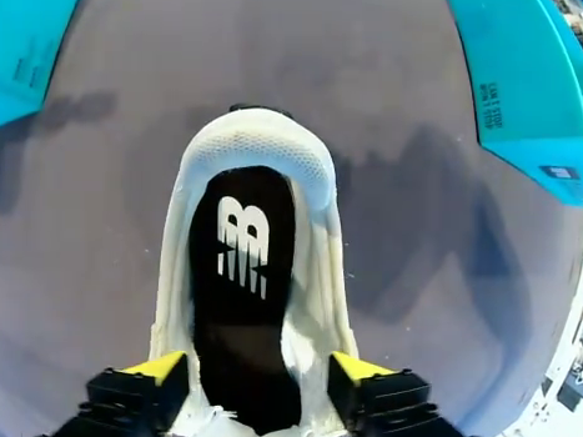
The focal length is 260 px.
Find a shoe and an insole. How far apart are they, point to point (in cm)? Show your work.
Shoe: at (251, 276), depth ≈ 14.9 cm
Insole: at (244, 222), depth ≈ 14.0 cm
Difference across the image ≈ 3.0 cm
Depth difference = 14.9 - 14.0 = 0.9 cm
Distance = √(difference across the image² + depth difference²) = √(3.0² + 0.9²) = 3.1 cm
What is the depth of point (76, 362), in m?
0.19
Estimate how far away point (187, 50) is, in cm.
14.5
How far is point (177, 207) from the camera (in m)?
0.09
